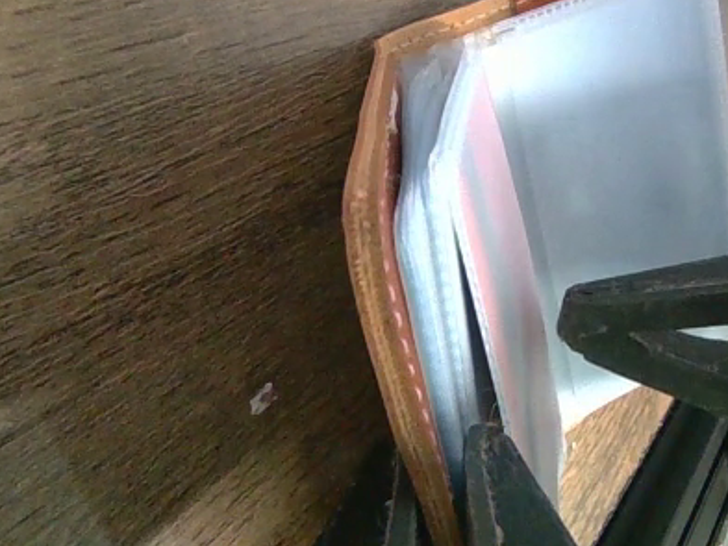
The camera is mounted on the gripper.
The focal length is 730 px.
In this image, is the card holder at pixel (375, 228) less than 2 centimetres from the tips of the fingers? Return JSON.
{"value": false}
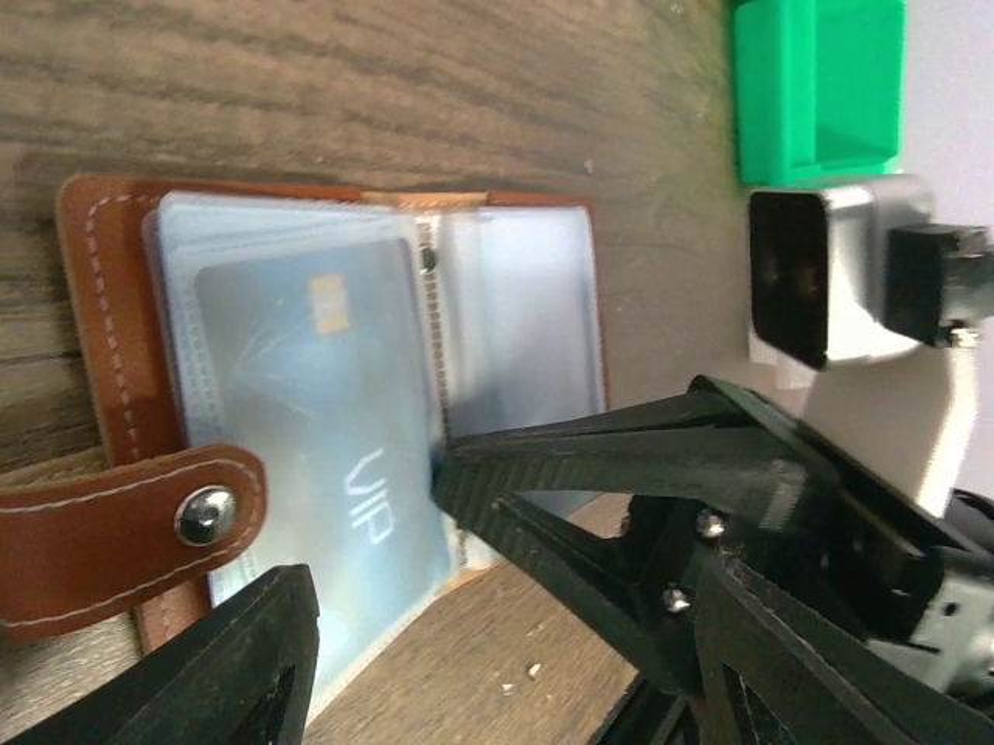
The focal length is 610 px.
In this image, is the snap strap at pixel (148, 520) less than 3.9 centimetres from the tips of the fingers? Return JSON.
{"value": false}
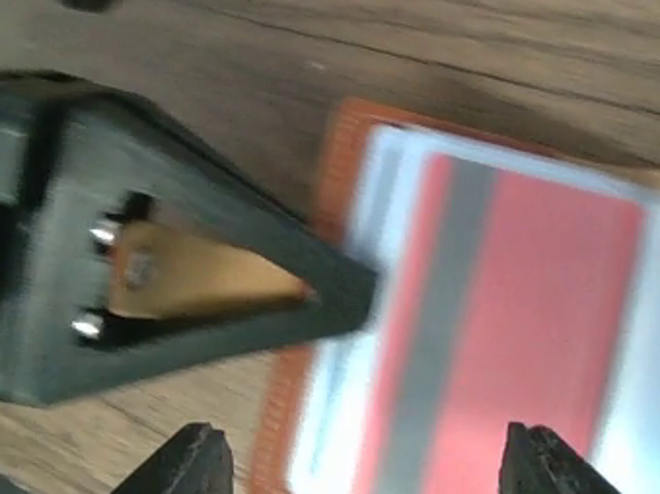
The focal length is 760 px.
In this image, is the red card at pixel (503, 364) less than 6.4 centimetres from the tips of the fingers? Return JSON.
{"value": false}
